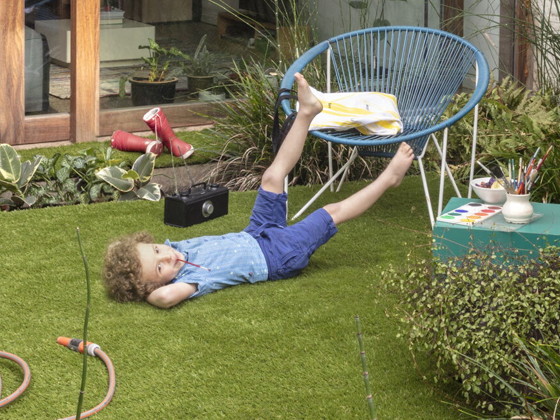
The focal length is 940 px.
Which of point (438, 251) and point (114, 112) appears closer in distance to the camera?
point (438, 251)

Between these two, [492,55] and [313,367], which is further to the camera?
[492,55]

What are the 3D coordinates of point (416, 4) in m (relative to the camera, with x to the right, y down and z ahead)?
(0.93, -1.39, 6.32)

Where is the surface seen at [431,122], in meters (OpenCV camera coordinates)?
(0.73, -0.43, 4.53)

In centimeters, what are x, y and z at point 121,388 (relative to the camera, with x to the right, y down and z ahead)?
(-47, 54, 285)

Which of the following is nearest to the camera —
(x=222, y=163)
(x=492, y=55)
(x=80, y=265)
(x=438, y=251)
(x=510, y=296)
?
(x=510, y=296)

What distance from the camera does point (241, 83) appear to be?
5.44 m

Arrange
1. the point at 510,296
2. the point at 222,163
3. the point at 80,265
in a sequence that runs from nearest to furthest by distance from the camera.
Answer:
the point at 510,296 < the point at 80,265 < the point at 222,163

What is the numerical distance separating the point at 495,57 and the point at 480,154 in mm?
1560

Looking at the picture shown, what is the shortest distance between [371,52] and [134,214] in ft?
4.72

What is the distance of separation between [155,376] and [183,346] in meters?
0.23

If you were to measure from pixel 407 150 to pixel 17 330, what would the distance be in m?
1.85

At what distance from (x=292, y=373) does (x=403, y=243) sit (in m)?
1.16

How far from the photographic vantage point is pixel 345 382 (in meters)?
2.85

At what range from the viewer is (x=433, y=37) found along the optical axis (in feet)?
16.2

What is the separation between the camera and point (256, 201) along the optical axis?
3775 millimetres

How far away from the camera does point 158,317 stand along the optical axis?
3.38 m

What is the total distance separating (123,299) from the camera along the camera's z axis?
3.48 m

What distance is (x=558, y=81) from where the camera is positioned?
198 inches

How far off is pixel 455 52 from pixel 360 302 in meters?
1.85

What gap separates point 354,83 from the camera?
4.97 metres

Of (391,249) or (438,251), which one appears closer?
(438,251)

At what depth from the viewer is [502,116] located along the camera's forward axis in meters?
5.02
